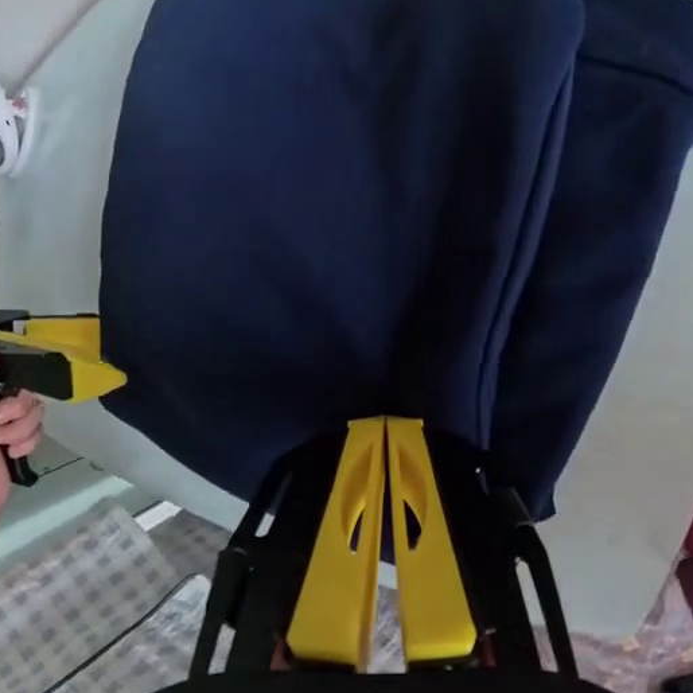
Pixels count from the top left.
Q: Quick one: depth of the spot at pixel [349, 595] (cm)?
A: Approximately 6 cm.
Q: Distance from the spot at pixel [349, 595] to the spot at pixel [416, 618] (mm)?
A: Looks like 13 mm.
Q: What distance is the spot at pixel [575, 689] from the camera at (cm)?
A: It's roughly 3 cm from the lens.
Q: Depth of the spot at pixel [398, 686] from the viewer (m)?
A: Maybe 0.04 m.
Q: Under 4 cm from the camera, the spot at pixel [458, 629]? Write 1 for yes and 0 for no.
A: 0
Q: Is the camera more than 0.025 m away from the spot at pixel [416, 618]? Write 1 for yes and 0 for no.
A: 1
